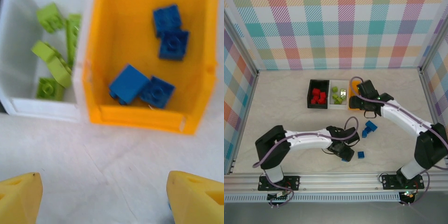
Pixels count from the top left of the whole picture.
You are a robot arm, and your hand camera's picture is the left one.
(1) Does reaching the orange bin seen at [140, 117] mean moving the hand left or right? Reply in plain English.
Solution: Compared with the jaws, the orange bin seen at [140, 117] is off to the right.
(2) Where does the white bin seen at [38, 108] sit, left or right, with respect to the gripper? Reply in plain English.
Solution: Relative to my fingers, the white bin seen at [38, 108] is on my left.
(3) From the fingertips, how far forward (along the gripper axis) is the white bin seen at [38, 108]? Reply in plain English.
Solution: Counting only the direction the gripper points, the white bin seen at [38, 108] is ahead of the jaw tips by 0.145 meters.
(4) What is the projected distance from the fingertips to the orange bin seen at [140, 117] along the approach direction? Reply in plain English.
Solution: Along the tool axis, the orange bin seen at [140, 117] sits beyond the tool tip by 0.112 meters.
